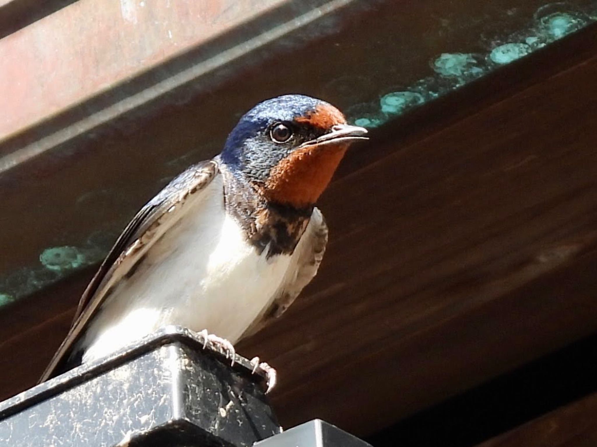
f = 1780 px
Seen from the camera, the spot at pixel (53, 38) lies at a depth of 488mm.
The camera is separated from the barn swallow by 528mm.
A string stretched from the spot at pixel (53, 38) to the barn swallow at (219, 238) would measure 81mm.
